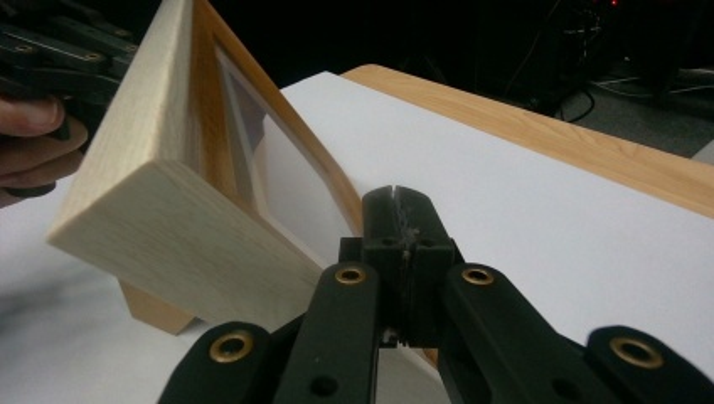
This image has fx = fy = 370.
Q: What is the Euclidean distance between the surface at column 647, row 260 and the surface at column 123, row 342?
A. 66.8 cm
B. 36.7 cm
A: B
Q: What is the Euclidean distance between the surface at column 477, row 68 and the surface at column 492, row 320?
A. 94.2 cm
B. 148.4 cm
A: B
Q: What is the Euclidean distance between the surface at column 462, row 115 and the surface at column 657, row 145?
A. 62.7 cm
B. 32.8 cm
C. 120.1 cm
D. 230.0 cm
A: C
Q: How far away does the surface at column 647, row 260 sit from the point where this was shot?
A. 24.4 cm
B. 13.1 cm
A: A
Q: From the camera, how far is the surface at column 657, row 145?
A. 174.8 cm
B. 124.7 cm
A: B
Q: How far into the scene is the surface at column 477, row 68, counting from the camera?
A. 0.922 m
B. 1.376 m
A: B
